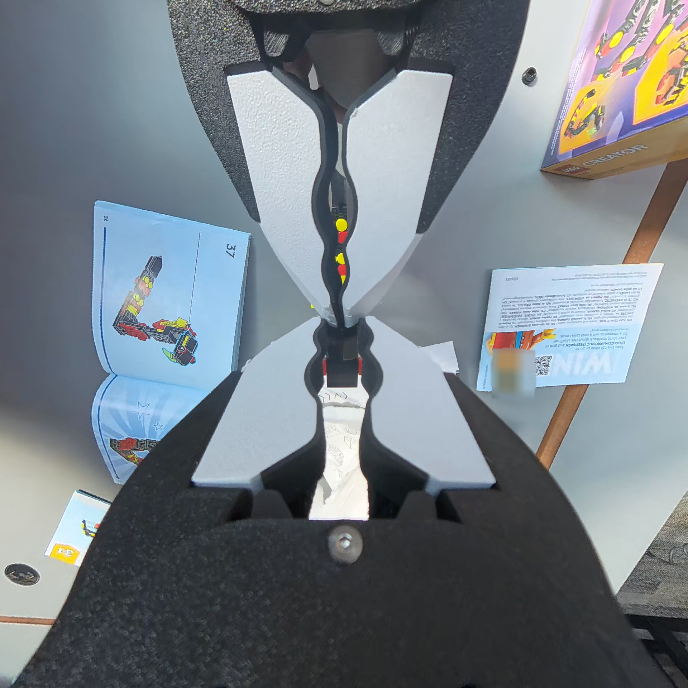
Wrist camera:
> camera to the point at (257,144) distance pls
It's about 91 mm away.
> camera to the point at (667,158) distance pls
It's about 156 mm away.
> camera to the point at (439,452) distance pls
It's about 69 mm away.
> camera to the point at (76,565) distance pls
It's about 318 mm away.
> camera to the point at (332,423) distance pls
It's about 246 mm away.
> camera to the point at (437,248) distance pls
It's about 219 mm away.
